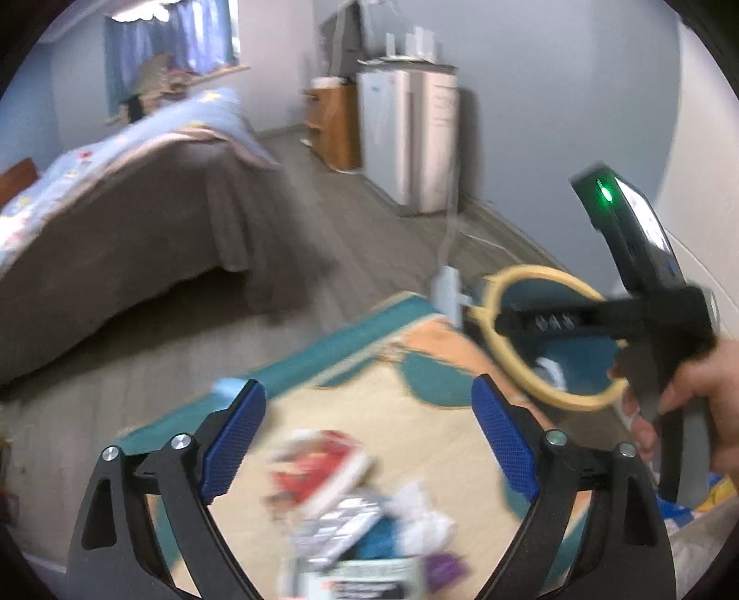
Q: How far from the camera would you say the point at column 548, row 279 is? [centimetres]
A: Roughly 41.6 centimetres from the viewpoint.
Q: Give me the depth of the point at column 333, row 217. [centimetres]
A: 107.7 centimetres, roughly.
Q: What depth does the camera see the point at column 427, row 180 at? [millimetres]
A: 980 millimetres from the camera.
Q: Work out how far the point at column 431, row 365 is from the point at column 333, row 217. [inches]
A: Looks like 34.6 inches.
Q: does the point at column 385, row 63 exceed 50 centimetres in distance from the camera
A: yes
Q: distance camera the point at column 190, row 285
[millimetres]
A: 833 millimetres, roughly.
